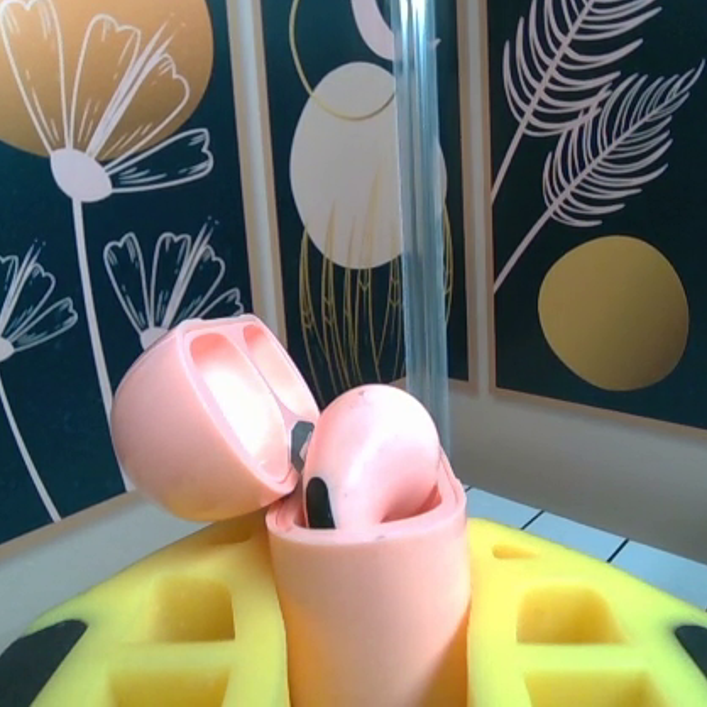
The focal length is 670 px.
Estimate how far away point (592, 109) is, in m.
0.729
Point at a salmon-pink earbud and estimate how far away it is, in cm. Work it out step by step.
Position in the image: (372, 449)
Endpoints: (305, 457), (440, 457)
Apparent span = 440 - 305 = 135 px
Actual span: about 1.5 cm
Depth = focal length * actual span / apparent span = 670 * 1.5 / 135 = 7.4 cm
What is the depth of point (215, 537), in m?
0.079
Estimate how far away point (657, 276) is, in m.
0.719
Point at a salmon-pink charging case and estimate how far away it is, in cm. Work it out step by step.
Position in the image: (212, 401)
Endpoints: (159, 342), (267, 504)
Apparent span = sqrt((267 - 159)^2 + (504 - 342)^2) = 195 px
Actual span: about 2.1 cm
Depth = focal length * actual span / apparent span = 670 * 2.1 / 195 = 7.2 cm
